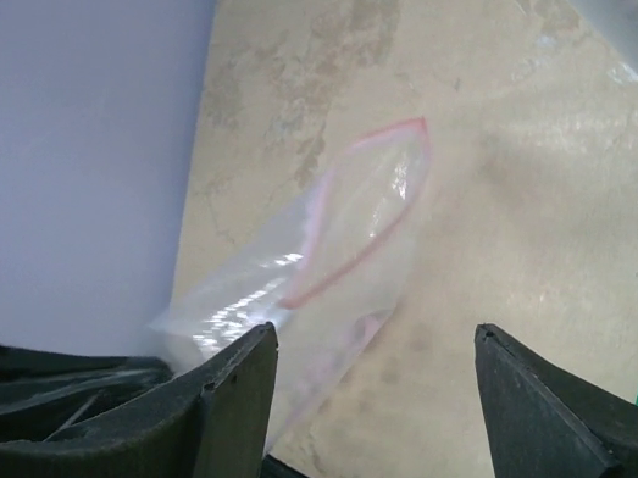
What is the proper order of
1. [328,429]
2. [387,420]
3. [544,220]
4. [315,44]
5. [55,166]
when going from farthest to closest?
[55,166] → [315,44] → [328,429] → [387,420] → [544,220]

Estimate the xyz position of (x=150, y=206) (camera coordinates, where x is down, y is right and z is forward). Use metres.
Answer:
(-0.046, -0.239, 0.796)

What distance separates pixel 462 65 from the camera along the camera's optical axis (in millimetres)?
430

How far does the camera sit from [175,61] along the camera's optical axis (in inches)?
31.84

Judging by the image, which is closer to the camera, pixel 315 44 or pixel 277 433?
pixel 277 433

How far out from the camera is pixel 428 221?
437 millimetres

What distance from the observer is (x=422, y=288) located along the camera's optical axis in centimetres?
43.3

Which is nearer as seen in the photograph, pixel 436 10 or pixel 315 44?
pixel 436 10

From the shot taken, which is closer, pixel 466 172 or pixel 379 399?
pixel 466 172

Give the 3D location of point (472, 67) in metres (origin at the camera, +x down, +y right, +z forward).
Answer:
(-0.140, 0.125, 0.422)

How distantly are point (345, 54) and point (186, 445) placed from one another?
0.52 m

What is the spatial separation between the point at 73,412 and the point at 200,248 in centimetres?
46.4

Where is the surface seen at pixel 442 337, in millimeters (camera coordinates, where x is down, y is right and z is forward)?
(78, 98, 410)

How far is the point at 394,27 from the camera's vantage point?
0.50 meters

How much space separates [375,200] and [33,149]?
1.531 ft

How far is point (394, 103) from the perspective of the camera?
486mm

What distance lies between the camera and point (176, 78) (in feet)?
2.66

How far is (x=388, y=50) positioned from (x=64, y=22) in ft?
1.50

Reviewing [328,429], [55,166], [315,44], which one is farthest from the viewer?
[55,166]

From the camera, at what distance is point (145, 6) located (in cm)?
78.3

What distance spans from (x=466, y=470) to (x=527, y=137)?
0.25 m

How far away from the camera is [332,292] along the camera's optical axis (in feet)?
1.71

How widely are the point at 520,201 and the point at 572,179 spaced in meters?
0.04
